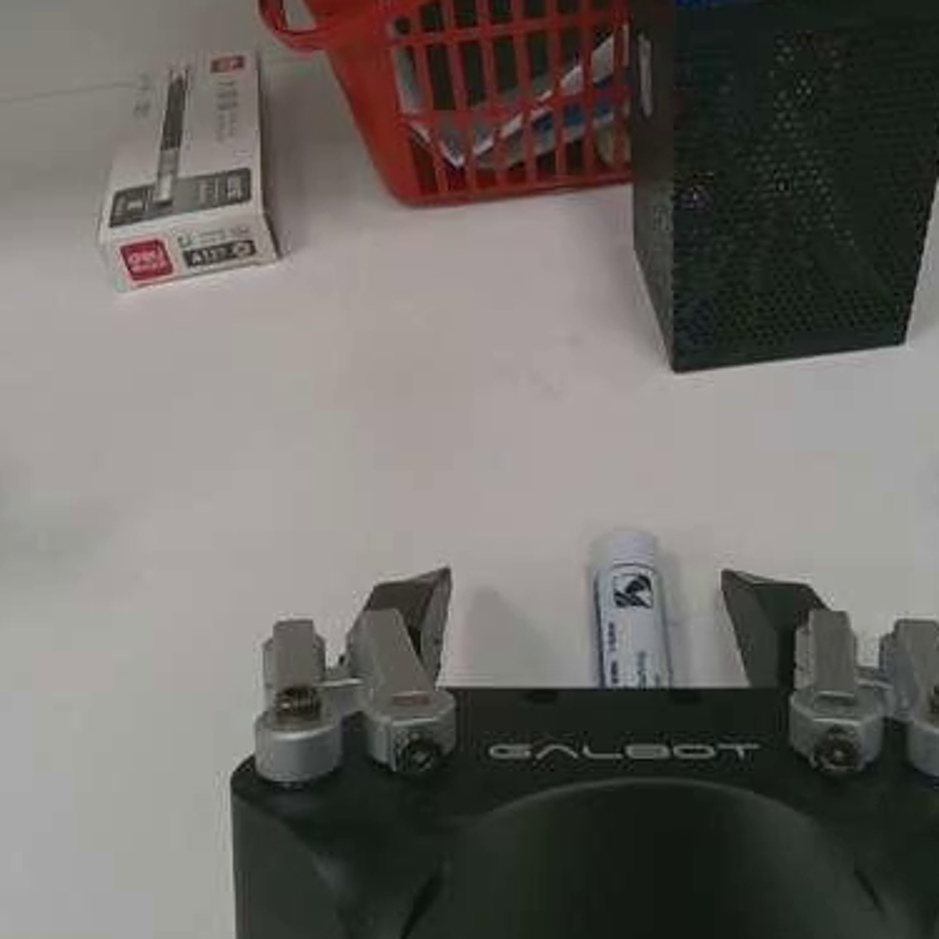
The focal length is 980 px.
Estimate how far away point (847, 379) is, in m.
0.29
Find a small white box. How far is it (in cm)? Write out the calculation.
Position in the image: (184, 209)
Edge pixels: (112, 177), (259, 163)
Span in pixels = √((259 − 112)² + (177 − 163)²) = 148 px
Physical span ≈ 5.6 cm
Distance = focal length × physical span ÷ span in pixels = 980 × 5.6 ÷ 148 = 37.1 cm
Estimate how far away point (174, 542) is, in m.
0.26
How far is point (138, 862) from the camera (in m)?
0.20
